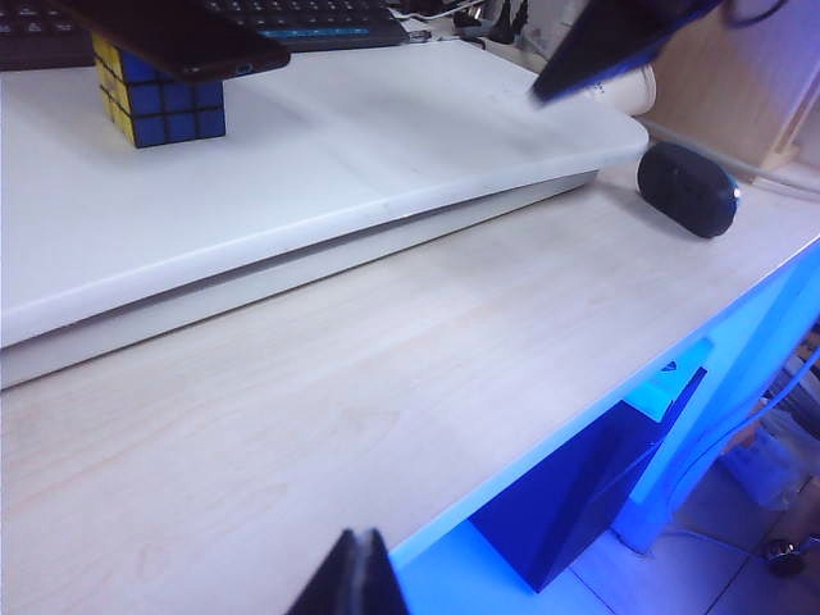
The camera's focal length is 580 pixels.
side shift to align with the phone at x=181, y=31: 12.8 cm to the left.
side shift to align with the cube at x=160, y=104: 14.9 cm to the left.
Up/down (gripper camera) from the tool axis to the phone at x=181, y=31: Up.
vertical aim offset for the cube at x=160, y=104, gripper frame: 1.7 cm up.
fingers to the phone at x=181, y=31 forward along the tool axis: 29.5 cm.
the white riser at x=386, y=142 distance to camera: 41.4 cm.
forward gripper travel left to the cube at x=160, y=104: 29.8 cm.
